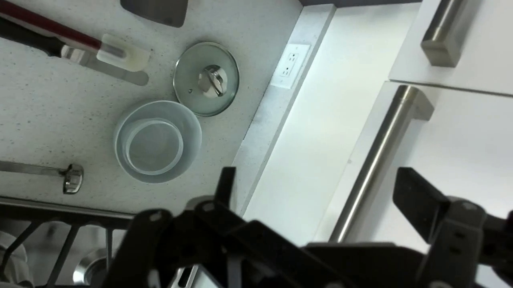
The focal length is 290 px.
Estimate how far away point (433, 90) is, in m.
0.212
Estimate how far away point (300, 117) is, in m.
0.742
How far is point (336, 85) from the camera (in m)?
0.693
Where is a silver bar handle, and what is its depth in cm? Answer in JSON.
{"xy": [412, 107], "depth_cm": 19.3}
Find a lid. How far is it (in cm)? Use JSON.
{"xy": [205, 77], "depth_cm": 68.0}
